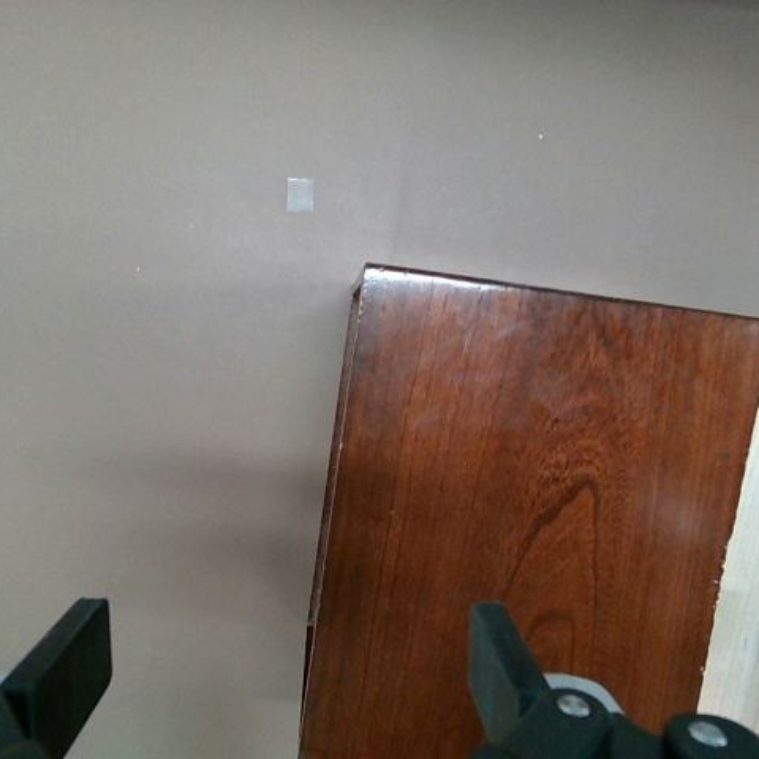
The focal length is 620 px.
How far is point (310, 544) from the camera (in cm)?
60.1
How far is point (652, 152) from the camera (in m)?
0.571
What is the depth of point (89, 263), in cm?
57.4
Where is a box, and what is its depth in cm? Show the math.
Pixel: (528, 506)
Edges: (325, 509), (721, 565)
Apparent size = sqrt((721 - 325)^2 + (565 - 509)^2) = 400 px
True size: about 25.7 cm
Distance = focal length * true size / apparent size = 620 * 25.7 / 400 = 39.8 cm
